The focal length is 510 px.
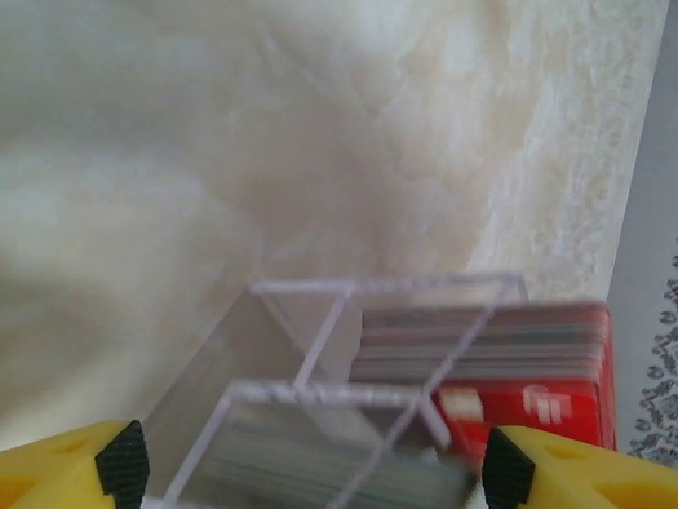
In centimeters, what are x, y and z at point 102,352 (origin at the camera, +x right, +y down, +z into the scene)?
(-5.1, 2.1, 10.6)

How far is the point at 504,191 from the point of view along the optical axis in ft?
0.840

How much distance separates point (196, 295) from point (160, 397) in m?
0.026

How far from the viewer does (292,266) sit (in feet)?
0.484

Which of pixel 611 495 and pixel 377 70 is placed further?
pixel 377 70

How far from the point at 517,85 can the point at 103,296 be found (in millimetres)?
213

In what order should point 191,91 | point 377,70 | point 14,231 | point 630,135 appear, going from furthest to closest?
point 630,135
point 377,70
point 191,91
point 14,231

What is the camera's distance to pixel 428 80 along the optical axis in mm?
185

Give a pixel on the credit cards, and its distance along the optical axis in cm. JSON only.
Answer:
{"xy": [482, 344], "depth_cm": 11.1}

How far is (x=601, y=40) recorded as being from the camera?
0.332 meters

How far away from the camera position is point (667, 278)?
537mm

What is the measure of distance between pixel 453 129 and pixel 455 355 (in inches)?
4.72

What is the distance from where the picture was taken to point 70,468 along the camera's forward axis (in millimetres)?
69

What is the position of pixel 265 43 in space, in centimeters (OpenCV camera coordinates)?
(-1.8, -5.2, 12.5)

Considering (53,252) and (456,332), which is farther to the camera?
(456,332)

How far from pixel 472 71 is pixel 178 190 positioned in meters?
0.143

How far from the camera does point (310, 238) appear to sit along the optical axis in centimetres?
15.1

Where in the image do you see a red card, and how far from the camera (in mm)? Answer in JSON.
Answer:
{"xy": [528, 407], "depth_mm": 105}

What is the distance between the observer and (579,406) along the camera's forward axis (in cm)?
10.2
